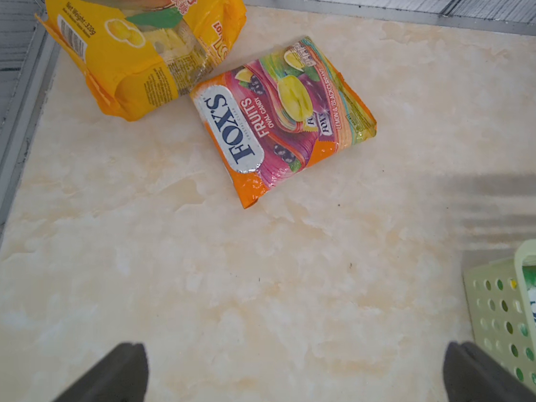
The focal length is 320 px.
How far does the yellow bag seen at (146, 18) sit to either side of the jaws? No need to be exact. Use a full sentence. To line the gripper up with the yellow bag, it needs to move 0.13 m to the left.
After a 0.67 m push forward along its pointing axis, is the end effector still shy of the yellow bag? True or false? false
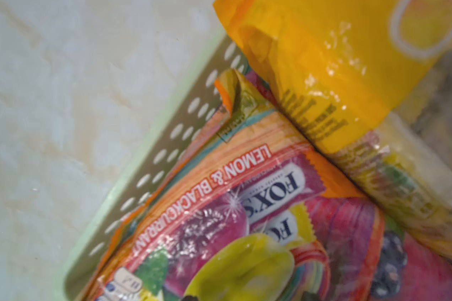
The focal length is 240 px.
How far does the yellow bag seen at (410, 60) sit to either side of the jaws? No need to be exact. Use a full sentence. To line the gripper up with the yellow bag, it needs to move 0.05 m to the right.
